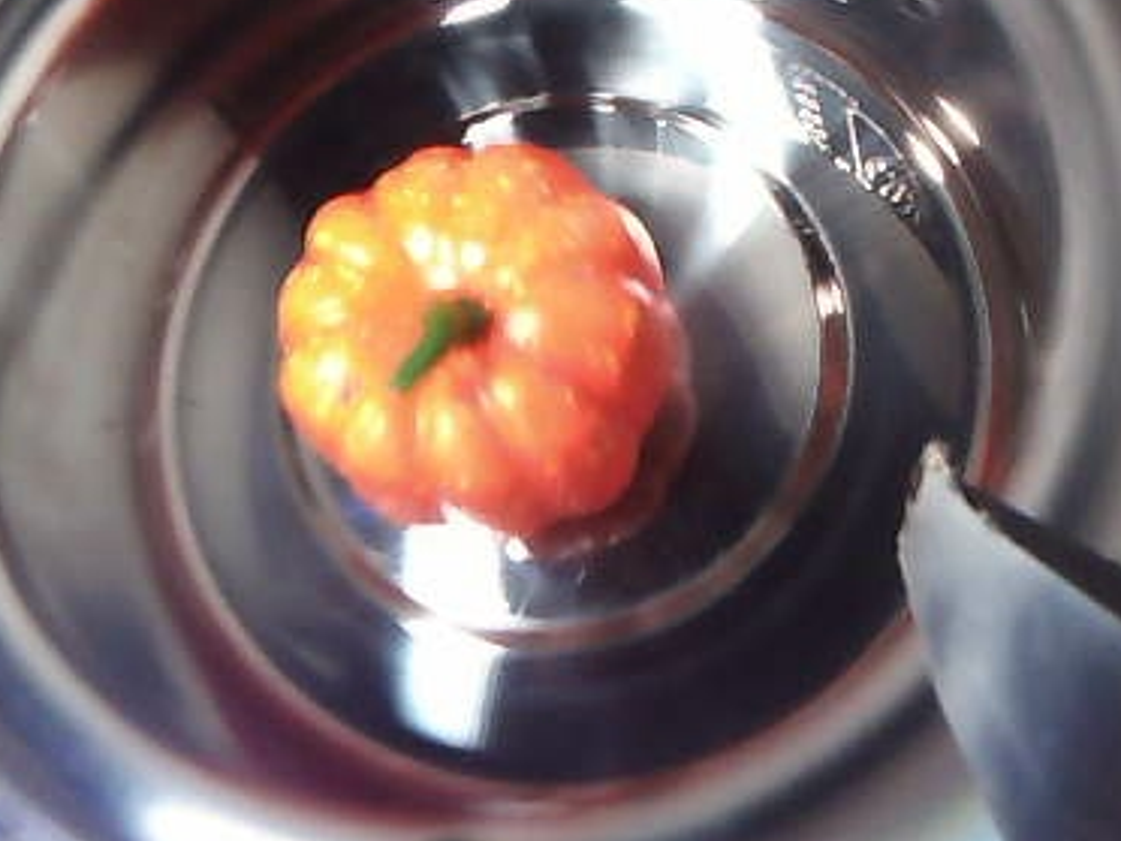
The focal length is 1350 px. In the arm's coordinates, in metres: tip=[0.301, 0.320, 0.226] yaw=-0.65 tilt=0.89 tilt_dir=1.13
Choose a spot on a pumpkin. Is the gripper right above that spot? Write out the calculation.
Pumpkin: at (480, 336)
Where the gripper would land: (656, 771)
Error right in the picture ≈ -0.017 m
Error up in the picture ≈ 0.062 m
Picture right, in the arm's axes = (cos(yaw), sin(yaw)) = (cos(-0.65), sin(-0.65)) = (0.796, -0.605)
Picture up, in the arm's axes = (-sin(yaw), cos(yaw)) = (0.605, 0.796)
Move = error right × picture right + error up × picture up = -0.017 × (0.796, -0.605) + 0.062 × (0.605, 0.796) = (0.024, 0.060) m
Goal = tip + move = (0.301, 0.320) + (0.024, 0.060) = (0.325, 0.380) m
Distance to move = √(0.024² + 0.060²) = 0.065 m
Lined up (within 0.02 m)? 0.065 ≥ 0.02, so no
